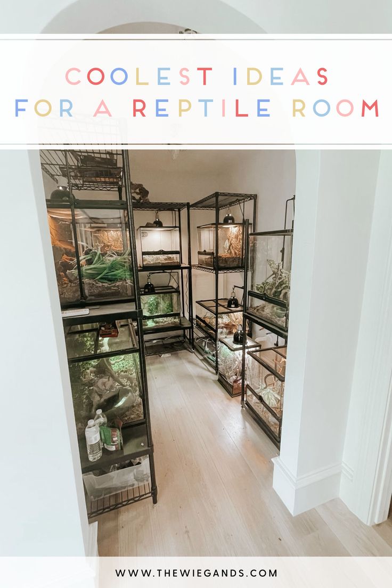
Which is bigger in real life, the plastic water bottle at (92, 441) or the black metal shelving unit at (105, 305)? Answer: the black metal shelving unit
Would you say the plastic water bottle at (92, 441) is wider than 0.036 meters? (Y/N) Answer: Y
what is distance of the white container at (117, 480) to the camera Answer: approx. 1.5 meters
